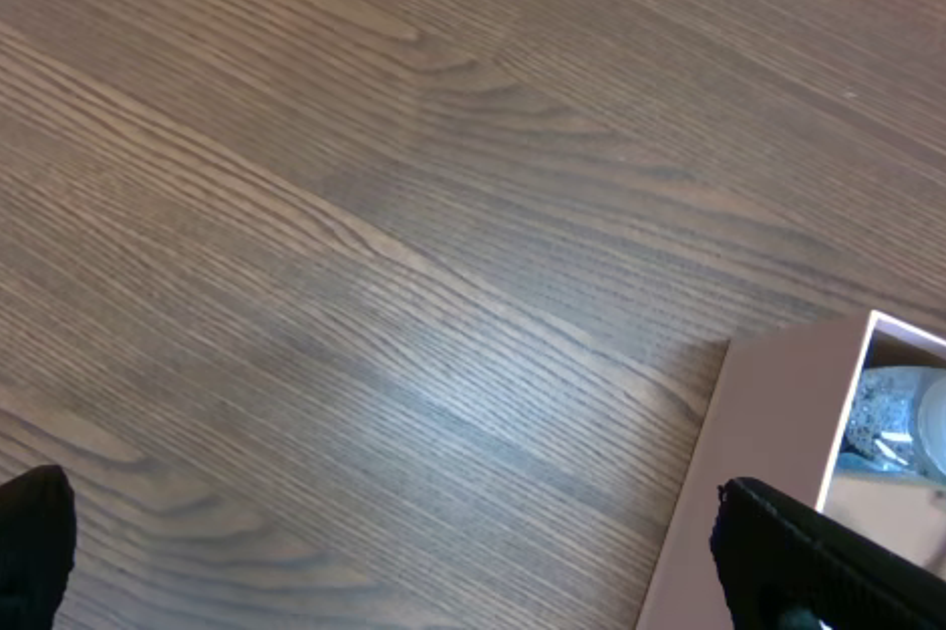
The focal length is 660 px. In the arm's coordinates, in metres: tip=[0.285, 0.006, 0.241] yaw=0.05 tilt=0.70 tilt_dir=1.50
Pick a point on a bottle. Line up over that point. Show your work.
Bottle: at (942, 425)
Spot straight below the gripper: (347, 449)
Error right in the image ≈ 0.218 m
Error up in the image ≈ 0.013 m
Image right, in the arm's axes = (cos(yaw), sin(yaw)) = (cos(0.05), sin(0.05)) = (0.999, 0.050)
Image up, in the arm's axes = (-sin(yaw), cos(yaw)) = (-0.050, 0.999)
Move = error right * image right + error up * image up = 0.218 * (0.999, 0.050) + 0.013 * (-0.050, 0.999) = (0.217, 0.024) m
Goal = tip + move = (0.285, 0.006) + (0.217, 0.024) = (0.502, 0.030) m
Length of the move = sqrt(0.217^2 + 0.024^2) = 0.218 m
Lined up to begin with (within 0.02 m)? 0.218 >= 0.02, so no
